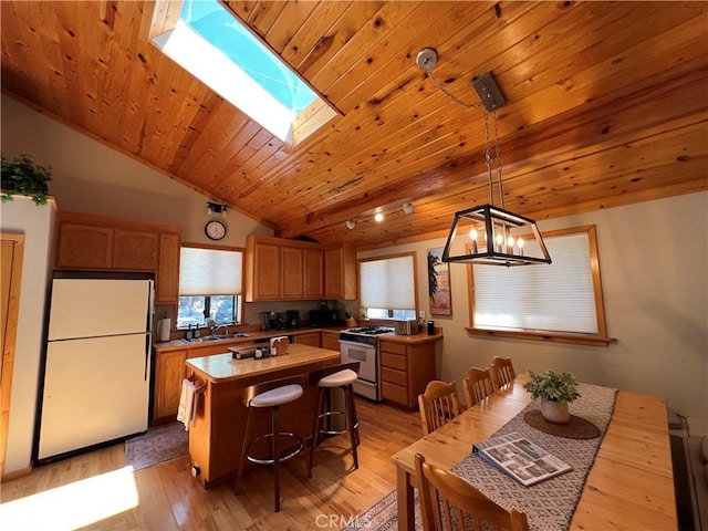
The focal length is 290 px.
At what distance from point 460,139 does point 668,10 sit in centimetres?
117

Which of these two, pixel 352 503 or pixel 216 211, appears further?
pixel 216 211

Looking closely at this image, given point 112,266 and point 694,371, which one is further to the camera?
point 112,266

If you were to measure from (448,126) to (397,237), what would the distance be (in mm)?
2301

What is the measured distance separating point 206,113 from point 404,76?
1.94 m

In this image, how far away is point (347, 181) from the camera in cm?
321

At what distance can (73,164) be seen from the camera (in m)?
3.45

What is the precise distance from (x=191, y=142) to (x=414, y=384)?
3878 mm

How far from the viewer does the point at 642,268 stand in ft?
8.36

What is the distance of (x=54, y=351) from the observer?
8.64 feet

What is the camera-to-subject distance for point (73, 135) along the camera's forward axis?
11.4 feet

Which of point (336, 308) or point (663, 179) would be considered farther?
point (336, 308)

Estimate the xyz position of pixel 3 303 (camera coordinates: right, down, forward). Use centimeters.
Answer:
(-290, 32, 239)

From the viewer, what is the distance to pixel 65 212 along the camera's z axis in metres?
3.03

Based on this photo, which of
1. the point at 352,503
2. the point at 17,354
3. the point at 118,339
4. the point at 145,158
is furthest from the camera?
the point at 145,158

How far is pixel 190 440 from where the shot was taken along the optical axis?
2.48 m

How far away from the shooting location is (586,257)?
2859 mm

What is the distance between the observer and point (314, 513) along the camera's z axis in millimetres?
1952

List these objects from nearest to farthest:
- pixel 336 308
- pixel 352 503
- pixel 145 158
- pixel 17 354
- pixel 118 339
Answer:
pixel 352 503
pixel 17 354
pixel 118 339
pixel 145 158
pixel 336 308

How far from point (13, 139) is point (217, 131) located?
2.37 meters

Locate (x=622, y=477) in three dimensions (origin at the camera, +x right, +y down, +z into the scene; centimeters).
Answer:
(109, 86, 117)

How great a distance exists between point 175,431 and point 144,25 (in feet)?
12.2

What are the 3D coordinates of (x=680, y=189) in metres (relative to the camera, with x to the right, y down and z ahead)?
(2.68, -0.62, 2.37)
